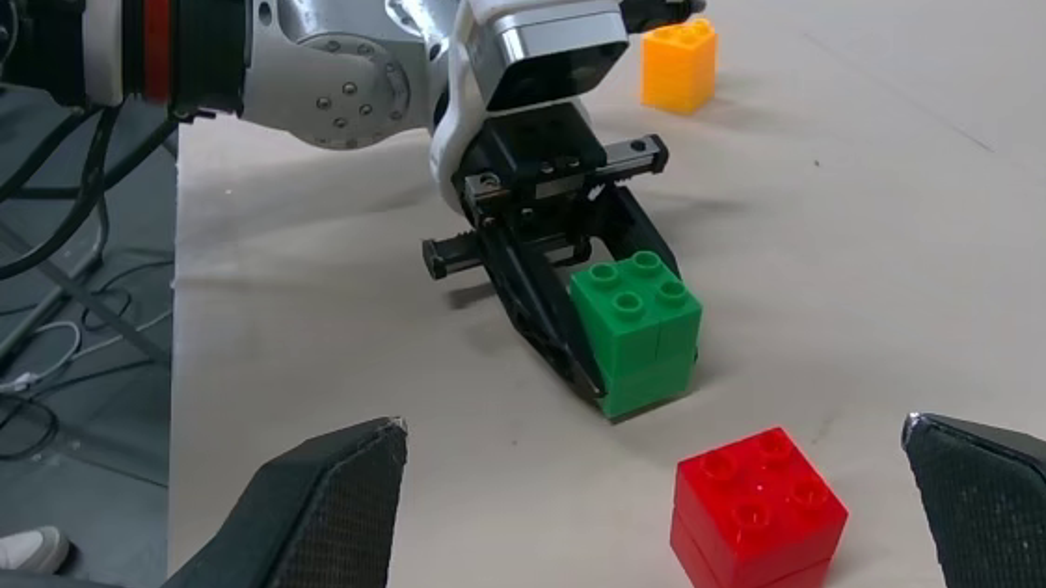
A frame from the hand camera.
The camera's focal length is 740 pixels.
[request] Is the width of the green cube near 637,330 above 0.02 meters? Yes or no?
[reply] Yes
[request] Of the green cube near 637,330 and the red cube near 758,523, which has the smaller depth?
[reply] The red cube
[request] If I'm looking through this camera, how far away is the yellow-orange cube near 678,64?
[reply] Approximately 0.364 meters
